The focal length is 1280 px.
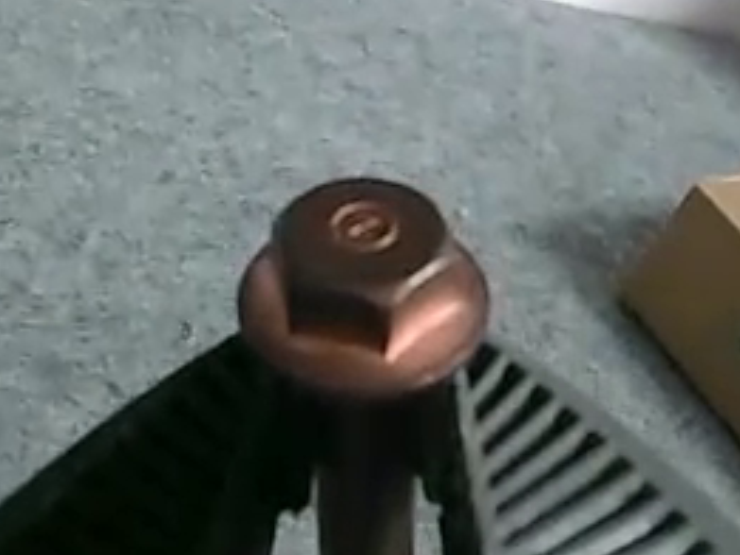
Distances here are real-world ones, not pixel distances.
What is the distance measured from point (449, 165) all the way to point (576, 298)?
65 mm

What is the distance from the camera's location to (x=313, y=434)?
0.368 feet

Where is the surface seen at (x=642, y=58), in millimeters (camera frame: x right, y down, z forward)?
(125, -100, 576)

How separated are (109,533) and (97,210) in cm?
25.6

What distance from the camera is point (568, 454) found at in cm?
10.0

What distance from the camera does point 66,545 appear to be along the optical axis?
99mm

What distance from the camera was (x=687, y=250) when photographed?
398 millimetres

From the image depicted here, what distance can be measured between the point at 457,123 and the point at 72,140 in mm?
154

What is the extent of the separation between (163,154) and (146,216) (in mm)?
30

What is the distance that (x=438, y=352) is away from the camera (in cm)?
10.6

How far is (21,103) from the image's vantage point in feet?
1.206

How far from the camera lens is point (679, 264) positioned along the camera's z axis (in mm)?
402

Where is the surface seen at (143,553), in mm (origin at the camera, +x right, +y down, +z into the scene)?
(-17, 20, 98)

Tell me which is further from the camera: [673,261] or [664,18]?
[664,18]

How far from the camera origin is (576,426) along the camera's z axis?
0.103 meters

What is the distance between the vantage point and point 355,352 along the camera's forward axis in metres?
0.105

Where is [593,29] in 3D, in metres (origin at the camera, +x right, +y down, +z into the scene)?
(0.103, -0.114, 0.577)

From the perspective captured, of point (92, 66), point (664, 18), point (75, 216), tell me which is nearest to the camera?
point (75, 216)

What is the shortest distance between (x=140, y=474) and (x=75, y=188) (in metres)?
0.255

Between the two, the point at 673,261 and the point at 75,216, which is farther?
the point at 673,261

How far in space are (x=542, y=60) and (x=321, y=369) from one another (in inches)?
17.39

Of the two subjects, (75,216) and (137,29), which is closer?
(75,216)

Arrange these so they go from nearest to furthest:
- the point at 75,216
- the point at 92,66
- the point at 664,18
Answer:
the point at 75,216 < the point at 92,66 < the point at 664,18
